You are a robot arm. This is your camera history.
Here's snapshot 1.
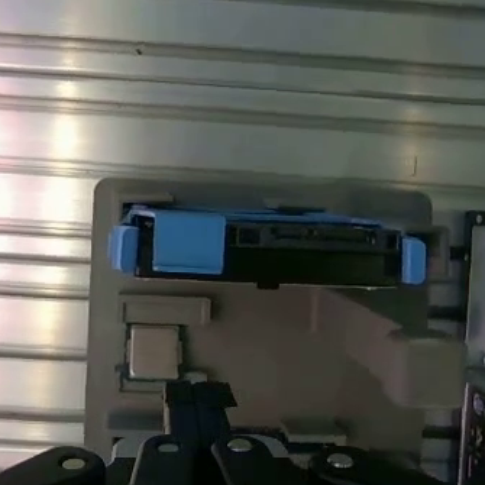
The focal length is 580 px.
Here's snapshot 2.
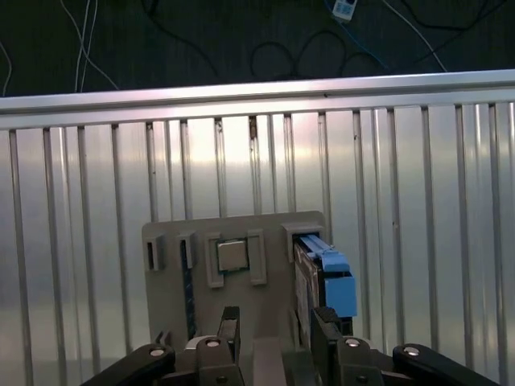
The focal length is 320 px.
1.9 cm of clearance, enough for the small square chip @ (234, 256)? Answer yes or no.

no

